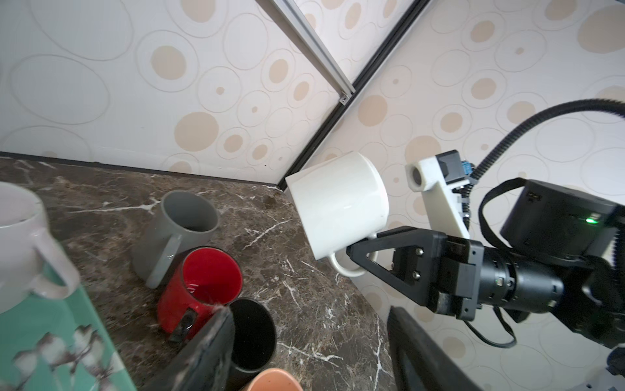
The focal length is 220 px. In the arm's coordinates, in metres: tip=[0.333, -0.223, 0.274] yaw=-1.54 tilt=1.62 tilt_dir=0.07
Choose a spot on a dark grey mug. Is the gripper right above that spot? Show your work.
Dark grey mug: at (161, 243)
Where the gripper would land: below the image
Offset right in the image ≈ -0.098 m
Offset up in the image ≈ 0.175 m
Image right, in the arm's axes = (cos(yaw), sin(yaw)) = (cos(-1.54), sin(-1.54)) = (0.031, -1.000)
Image up, in the arm's axes = (-sin(yaw), cos(yaw)) = (1.000, 0.031)
Move = offset right · image right + offset up · image up = -0.098 · (0.031, -1.000) + 0.175 · (1.000, 0.031) = (0.172, 0.103) m
New position = tip + move = (0.333, -0.223) + (0.172, 0.103) = (0.505, -0.120) m
Distance to move = √(0.172² + 0.103²) = 0.200 m
Lined up (within 0.02 m)? 0.200 ≥ 0.02, so no
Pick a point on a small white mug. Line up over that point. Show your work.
Small white mug: at (337, 190)
Where the gripper would land: below the image
Offset right in the image ≈ 0.012 m
Offset up in the image ≈ 0.111 m
Image right, in the arm's axes = (cos(yaw), sin(yaw)) = (cos(-1.54), sin(-1.54)) = (0.031, -1.000)
Image up, in the arm's axes = (-sin(yaw), cos(yaw)) = (1.000, 0.031)
Move = offset right · image right + offset up · image up = 0.012 · (0.031, -1.000) + 0.111 · (1.000, 0.031) = (0.111, -0.009) m
New position = tip + move = (0.333, -0.223) + (0.111, -0.009) = (0.444, -0.232) m
Distance to move = √(0.111² + (-0.009)²) = 0.111 m
Lined up before moving (within 0.02 m)? 0.111 ≥ 0.02, so no
